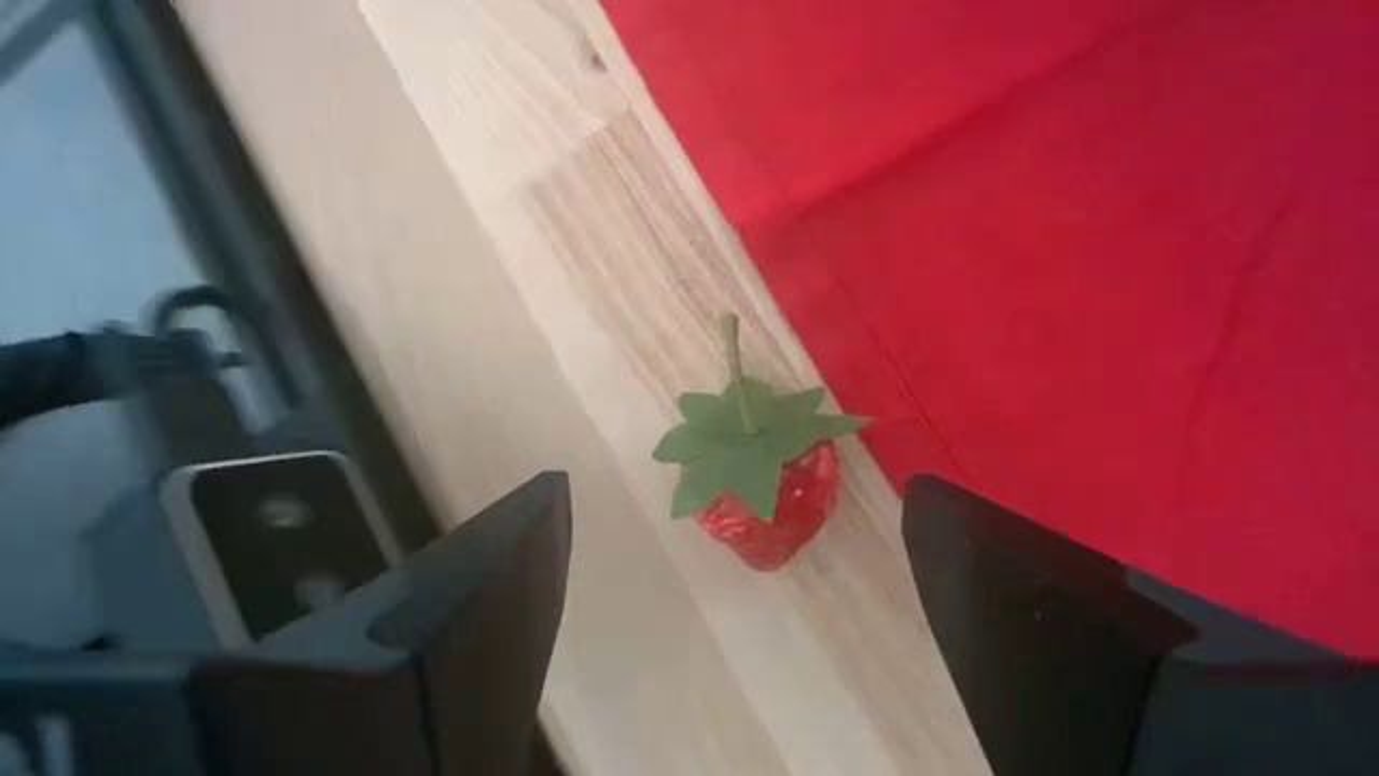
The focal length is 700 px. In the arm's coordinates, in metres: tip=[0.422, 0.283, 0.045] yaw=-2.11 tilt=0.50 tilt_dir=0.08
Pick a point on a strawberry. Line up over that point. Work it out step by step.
Strawberry: at (748, 445)
Going straight down, the gripper lands at: (778, 488)
Error right in the image ~ -0.007 m
Error up in the image ~ 0.008 m
Image right, in the arm's axes = (cos(yaw), sin(yaw)) = (cos(-2.11), sin(-2.11)) = (-0.513, -0.858)
Image up, in the arm's axes = (-sin(yaw), cos(yaw)) = (0.858, -0.513)
Move = error right * image right + error up * image up = -0.007 * (-0.513, -0.858) + 0.008 * (0.858, -0.513) = (0.010, 0.002) m
Target = tip + move = (0.422, 0.283) + (0.010, 0.002) = (0.432, 0.285) m
Distance to move = sqrt(0.010**2 + 0.002**2) = 0.010 m
Already lined up (within 0.02 m)? 0.010 < 0.02, so yes
